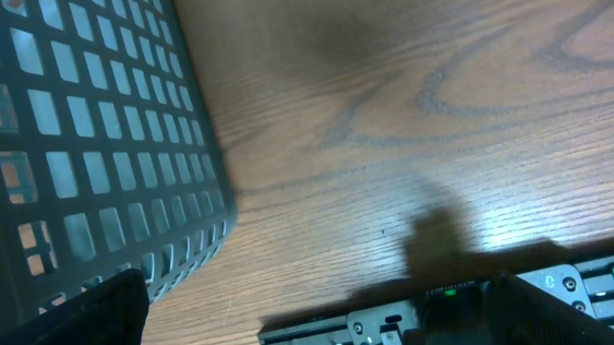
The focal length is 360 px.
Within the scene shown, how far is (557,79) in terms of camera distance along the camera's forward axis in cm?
30.2

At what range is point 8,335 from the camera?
0.063m

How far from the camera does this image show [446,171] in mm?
333

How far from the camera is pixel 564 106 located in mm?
302

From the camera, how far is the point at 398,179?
1.136 feet

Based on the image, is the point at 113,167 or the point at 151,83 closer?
the point at 113,167

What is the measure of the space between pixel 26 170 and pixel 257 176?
23.5cm

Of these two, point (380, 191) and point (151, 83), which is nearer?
point (151, 83)

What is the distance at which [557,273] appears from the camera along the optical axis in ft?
0.938

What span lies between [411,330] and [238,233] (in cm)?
20.3

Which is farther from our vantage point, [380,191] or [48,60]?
[380,191]

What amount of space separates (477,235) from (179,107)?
0.995 ft

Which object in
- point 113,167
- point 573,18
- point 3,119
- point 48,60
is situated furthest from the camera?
point 573,18

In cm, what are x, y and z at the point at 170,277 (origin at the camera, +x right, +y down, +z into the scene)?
(-9.7, 7.5, 25.6)

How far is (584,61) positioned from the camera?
29.6cm

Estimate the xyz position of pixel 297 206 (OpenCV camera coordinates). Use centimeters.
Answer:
(-1.0, 3.6, 37.8)

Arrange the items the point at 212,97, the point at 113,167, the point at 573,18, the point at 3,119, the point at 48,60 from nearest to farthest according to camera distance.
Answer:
the point at 3,119
the point at 48,60
the point at 113,167
the point at 573,18
the point at 212,97

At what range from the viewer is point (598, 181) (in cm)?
29.9

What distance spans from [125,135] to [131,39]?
0.096 meters

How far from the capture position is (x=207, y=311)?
41.9 cm

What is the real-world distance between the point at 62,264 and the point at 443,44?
1.091ft

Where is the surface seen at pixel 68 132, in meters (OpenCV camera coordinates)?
(-0.132, -0.022, 0.196)

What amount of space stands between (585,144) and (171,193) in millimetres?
349
